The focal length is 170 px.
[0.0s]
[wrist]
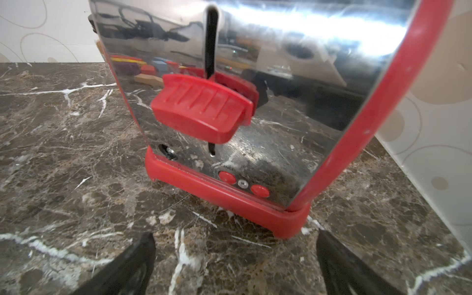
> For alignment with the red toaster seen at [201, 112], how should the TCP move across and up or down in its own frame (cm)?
Roughly 1.4 centimetres to the left and 6.9 centimetres up.
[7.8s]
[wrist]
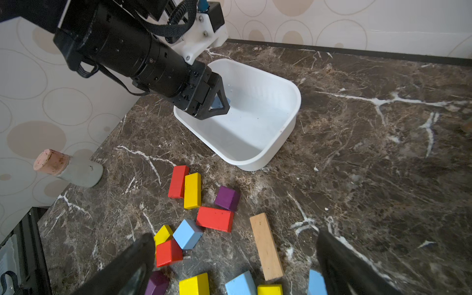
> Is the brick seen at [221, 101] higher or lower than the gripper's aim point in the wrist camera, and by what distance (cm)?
2.6 centimetres up in the tool frame.
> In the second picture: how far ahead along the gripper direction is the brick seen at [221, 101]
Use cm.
Close to 22.1 centimetres.
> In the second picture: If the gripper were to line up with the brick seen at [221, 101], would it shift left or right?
Left, I think.
